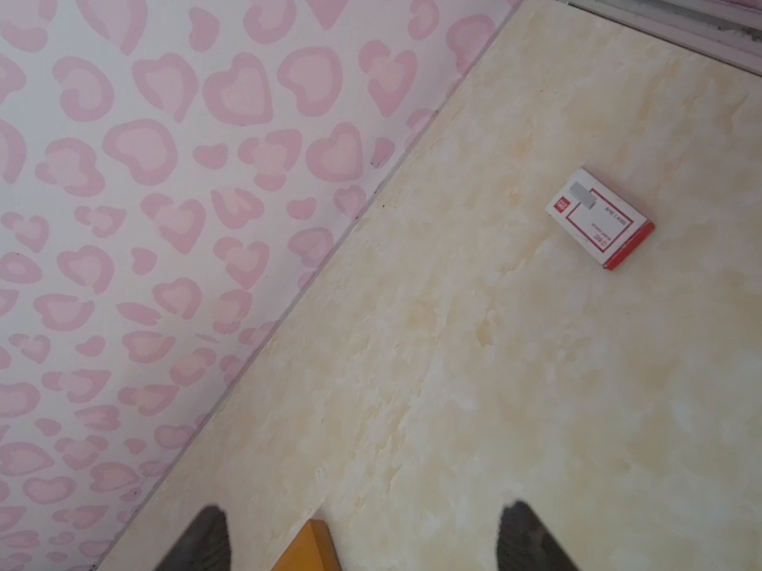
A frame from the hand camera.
How big is the small red-and-white box located at column 590, row 210 along its longest side? Roughly is fine.
0.07m
What's the distance to the small red-and-white box located at column 590, row 210 from the camera position? Roughly is fine.
0.36m
